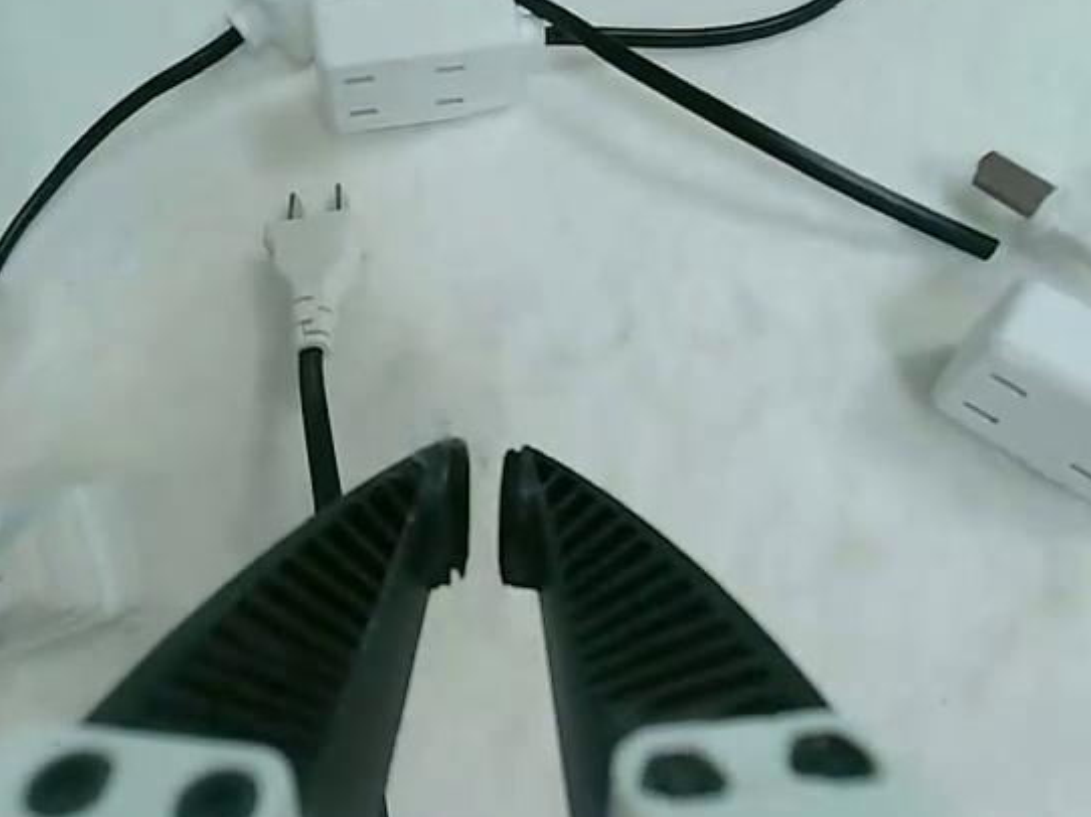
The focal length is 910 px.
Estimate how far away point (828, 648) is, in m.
0.179
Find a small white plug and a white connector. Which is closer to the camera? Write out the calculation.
Small white plug: pixel (313, 248), depth ≈ 21.7 cm
White connector: pixel (1049, 379), depth ≈ 16.6 cm
Comparison: 16.6 < 21.7
Closer to the camera: white connector
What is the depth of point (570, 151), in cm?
22.3
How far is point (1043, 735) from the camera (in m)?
0.171
